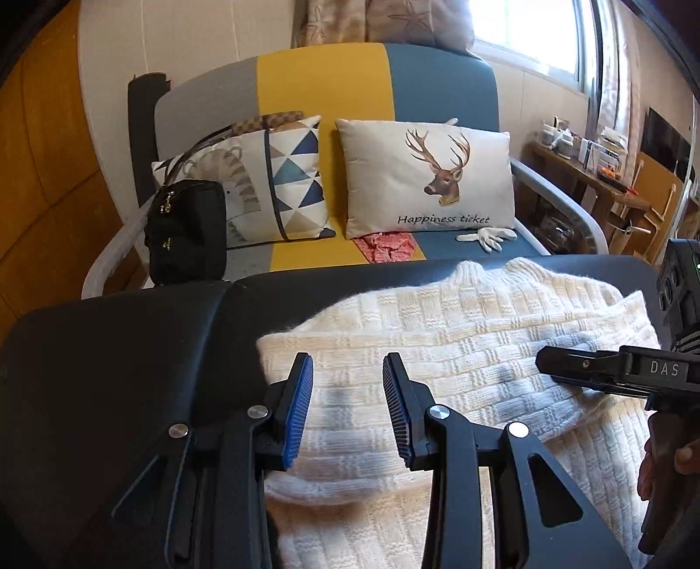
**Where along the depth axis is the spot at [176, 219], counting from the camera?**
20.9 inches

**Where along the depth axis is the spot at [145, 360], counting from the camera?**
9.3 inches

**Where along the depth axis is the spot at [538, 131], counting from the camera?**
33.8 inches

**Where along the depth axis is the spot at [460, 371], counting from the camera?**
7.1 inches

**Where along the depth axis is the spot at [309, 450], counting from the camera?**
5.7 inches

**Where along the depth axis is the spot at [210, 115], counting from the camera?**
23.0 inches

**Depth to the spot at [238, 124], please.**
22.4 inches

